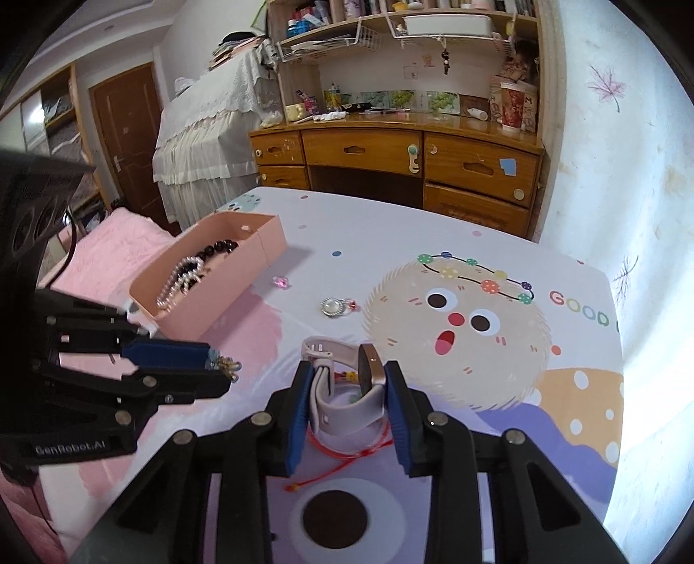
> Not the pixel distance, the real one: how far is the wooden dresser at (391, 160) from the pink-strapped smartwatch at (351, 391)? (in inches) Reply in plain English.
It comes to 30.6 inches.
> So which is further, the point at (308, 374) or the wooden dresser at (391, 160)? Reply in plain English.
My answer is the wooden dresser at (391, 160).
> how far away is the point at (459, 451) from the point at (308, 374)
(in inches) Reply in plain English.
About 2.7 inches.
> What distance is the pink-strapped smartwatch at (351, 391) from the camera at? (in inches) Reply in plain English.
The camera is 7.1 inches from the pink-strapped smartwatch at (351, 391).
> Is the point at (498, 453) further back in the scene than the point at (355, 287)? (Y/N)
N.
> Let me know the depth of the point at (359, 193). (in inches) Reply in plain English.
Estimated at 41.2 inches.
> How far is the point at (439, 144) from where the picture was taken? (in inches) Reply in plain English.
24.7 inches, roughly.
